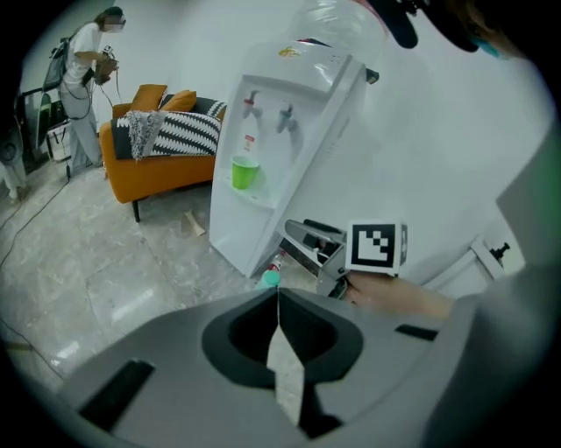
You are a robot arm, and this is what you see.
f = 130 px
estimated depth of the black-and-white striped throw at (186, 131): 0.475m
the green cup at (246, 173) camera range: 0.327m
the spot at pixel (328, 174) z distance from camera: 0.530m
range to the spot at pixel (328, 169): 0.520m
